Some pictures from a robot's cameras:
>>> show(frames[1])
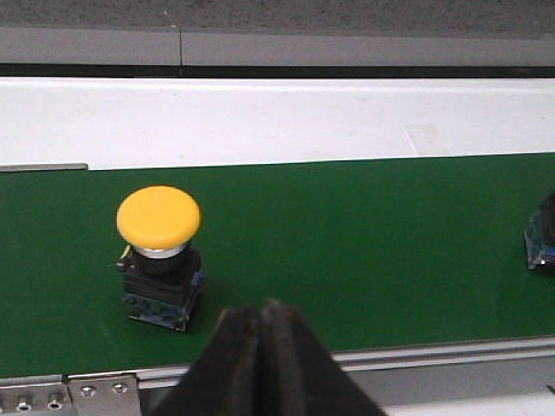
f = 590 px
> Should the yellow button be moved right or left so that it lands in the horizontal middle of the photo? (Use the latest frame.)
right
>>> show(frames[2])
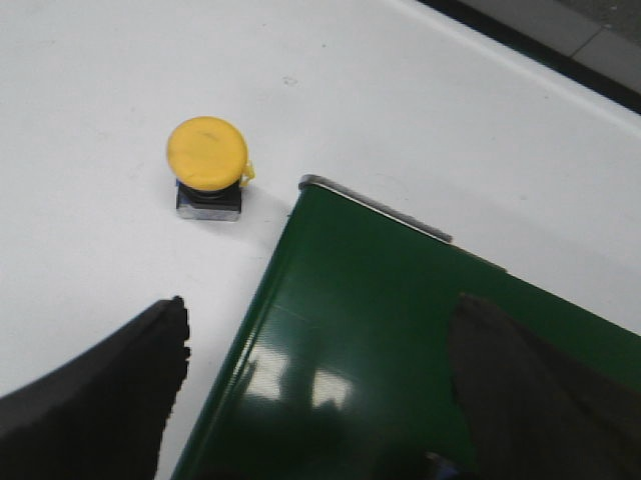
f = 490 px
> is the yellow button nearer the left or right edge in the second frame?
left
